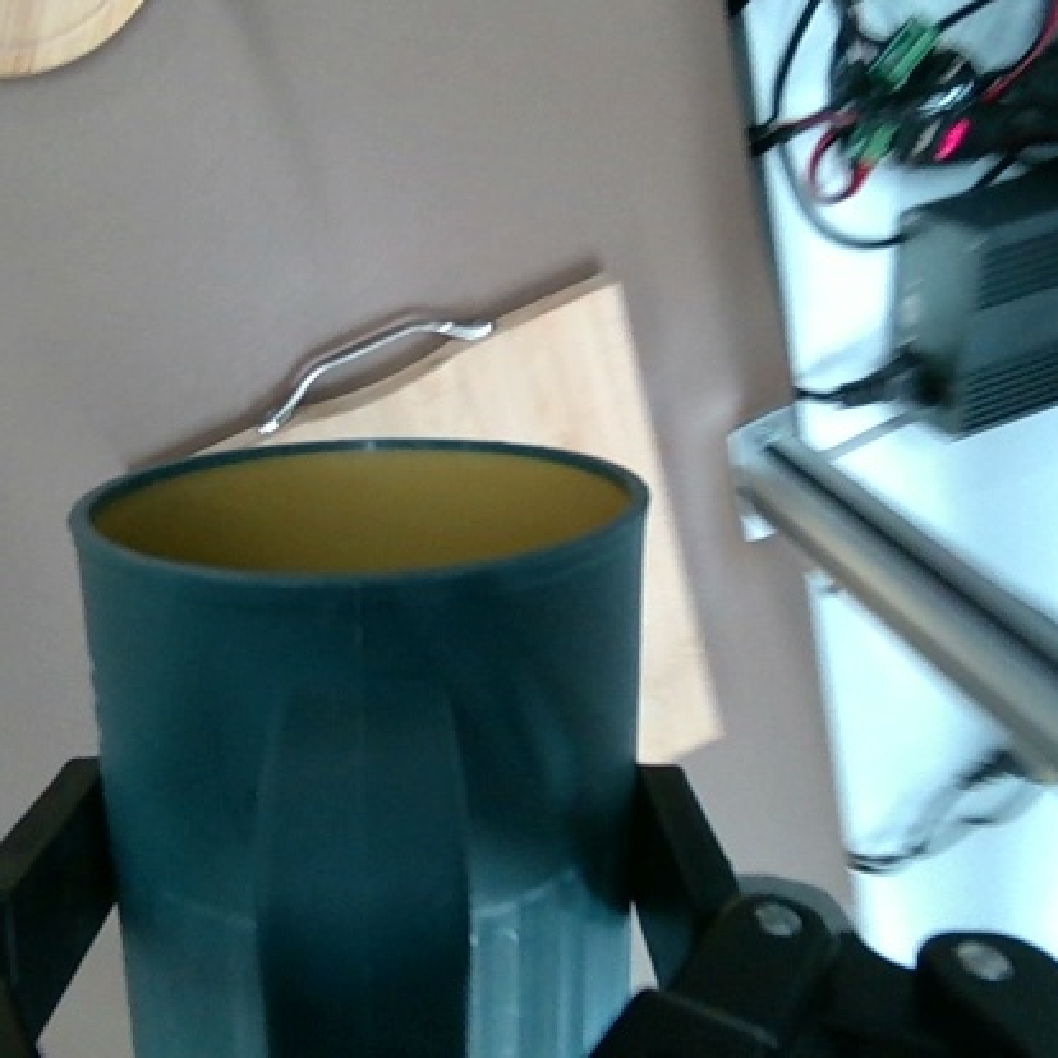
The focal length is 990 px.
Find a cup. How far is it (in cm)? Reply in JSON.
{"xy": [364, 647], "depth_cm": 10.5}
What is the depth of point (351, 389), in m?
0.455
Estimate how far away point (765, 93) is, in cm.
46.7
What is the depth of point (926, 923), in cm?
87.9
